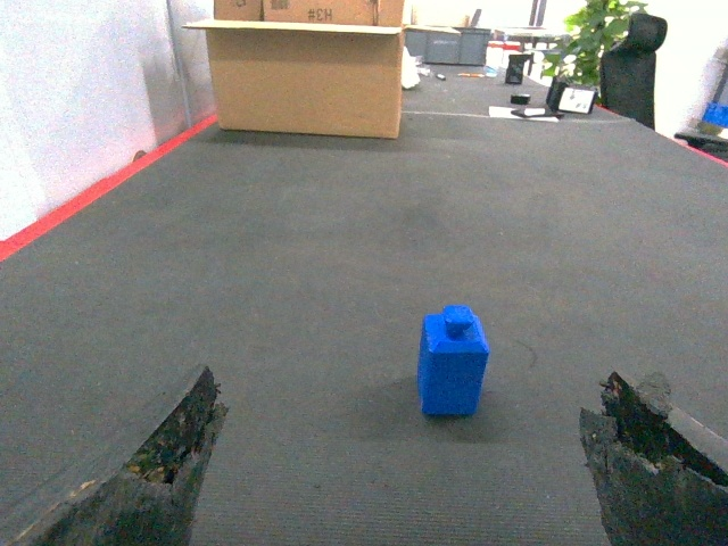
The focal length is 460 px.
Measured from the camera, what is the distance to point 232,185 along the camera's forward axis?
2.715ft

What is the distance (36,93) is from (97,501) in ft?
2.745

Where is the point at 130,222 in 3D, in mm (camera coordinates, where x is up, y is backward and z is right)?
(93, -680, -363)

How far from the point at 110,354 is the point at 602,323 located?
1.632ft

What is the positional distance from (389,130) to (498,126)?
0.383 meters

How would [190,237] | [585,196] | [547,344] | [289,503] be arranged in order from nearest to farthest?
[289,503] → [547,344] → [190,237] → [585,196]

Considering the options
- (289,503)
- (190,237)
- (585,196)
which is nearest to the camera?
(289,503)

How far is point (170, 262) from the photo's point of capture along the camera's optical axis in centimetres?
58.0

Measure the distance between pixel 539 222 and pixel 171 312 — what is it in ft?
1.819

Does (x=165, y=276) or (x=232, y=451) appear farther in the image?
(x=165, y=276)

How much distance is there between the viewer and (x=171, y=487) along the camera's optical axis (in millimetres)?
79

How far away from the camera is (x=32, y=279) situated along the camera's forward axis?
537 millimetres

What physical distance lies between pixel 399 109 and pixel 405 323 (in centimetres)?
82.4

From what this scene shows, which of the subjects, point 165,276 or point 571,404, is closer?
point 571,404

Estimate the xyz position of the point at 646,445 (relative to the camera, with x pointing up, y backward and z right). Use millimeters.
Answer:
(-29, -83, 49)

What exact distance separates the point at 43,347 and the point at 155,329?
9.8 cm

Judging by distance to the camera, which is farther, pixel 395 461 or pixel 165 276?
pixel 165 276

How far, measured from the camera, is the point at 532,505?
1.029 ft

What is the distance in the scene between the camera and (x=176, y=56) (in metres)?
1.116

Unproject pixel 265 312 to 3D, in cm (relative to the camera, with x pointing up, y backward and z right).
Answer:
(-2.9, -49.4, -11.7)

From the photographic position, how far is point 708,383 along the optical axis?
0.419 meters

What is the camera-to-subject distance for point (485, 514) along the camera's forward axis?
0.307m

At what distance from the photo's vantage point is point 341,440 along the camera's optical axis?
0.353 metres
